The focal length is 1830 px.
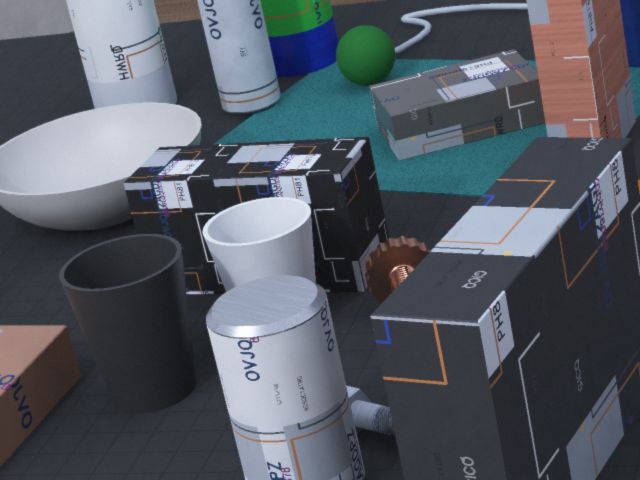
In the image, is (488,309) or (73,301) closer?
(488,309)

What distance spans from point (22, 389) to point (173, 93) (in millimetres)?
580

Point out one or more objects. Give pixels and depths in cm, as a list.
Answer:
- can (284,381): 96.5 cm

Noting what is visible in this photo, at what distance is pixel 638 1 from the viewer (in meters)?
1.495

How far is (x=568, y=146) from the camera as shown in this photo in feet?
3.337

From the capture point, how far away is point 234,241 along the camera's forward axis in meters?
1.219

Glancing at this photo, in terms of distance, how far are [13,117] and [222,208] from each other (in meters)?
0.540

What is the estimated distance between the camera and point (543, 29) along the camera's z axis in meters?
1.317

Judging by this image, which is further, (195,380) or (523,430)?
(195,380)

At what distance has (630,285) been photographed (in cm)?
101.8

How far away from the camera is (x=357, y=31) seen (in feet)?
5.239

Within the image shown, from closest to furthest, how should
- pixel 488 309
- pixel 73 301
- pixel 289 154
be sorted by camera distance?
pixel 488 309 → pixel 73 301 → pixel 289 154

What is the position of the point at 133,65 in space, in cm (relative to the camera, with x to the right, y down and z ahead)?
(-16.7, -15.6, 163.9)

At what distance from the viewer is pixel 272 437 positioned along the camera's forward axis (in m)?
0.980

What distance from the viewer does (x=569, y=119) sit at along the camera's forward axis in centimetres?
134.2

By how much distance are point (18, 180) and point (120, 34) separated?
0.197 meters

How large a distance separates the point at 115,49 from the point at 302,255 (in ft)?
1.696

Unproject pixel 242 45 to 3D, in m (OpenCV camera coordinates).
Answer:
(-0.067, -0.168, 1.581)
